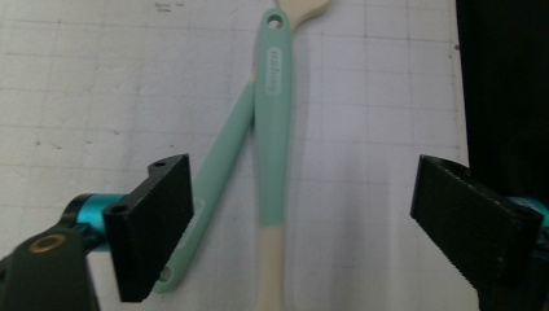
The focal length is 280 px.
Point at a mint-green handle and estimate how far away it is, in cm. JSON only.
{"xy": [273, 93], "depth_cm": 13.8}
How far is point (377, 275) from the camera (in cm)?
13.1
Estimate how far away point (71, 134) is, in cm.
14.1
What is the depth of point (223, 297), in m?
0.129
